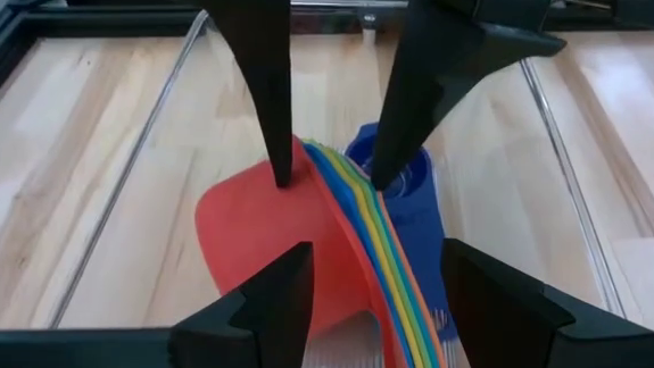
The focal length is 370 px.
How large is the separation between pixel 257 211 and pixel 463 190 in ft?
0.49

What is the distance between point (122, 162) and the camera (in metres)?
0.26

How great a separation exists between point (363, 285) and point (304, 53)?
0.25m

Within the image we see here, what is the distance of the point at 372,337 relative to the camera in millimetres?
189

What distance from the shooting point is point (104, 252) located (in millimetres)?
224

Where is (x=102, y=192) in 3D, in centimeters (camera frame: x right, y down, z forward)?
(-14.9, 0.6, 25.0)

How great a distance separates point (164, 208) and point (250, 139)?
7.6 cm

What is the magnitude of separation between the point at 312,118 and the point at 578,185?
192 mm

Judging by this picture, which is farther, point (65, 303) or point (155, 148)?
point (155, 148)

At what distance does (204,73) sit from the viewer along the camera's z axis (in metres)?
0.32

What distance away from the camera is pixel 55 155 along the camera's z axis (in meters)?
0.27

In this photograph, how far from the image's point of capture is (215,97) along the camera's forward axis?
0.30m

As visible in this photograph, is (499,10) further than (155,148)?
No

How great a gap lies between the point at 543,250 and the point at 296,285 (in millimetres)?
191

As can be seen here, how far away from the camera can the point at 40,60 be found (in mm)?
334

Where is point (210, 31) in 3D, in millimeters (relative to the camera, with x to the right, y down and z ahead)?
(-109, -144, 353)

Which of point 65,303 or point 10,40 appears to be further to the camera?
point 10,40

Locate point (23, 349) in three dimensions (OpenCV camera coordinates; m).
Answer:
(-0.029, 0.016, 0.036)

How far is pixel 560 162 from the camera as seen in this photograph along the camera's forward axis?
250 mm

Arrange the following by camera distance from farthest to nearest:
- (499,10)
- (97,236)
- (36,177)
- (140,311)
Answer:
(36,177)
(97,236)
(140,311)
(499,10)

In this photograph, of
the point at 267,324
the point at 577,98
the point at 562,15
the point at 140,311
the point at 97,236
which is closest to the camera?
the point at 267,324

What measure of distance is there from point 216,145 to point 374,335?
0.17m

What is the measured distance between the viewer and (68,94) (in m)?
0.31
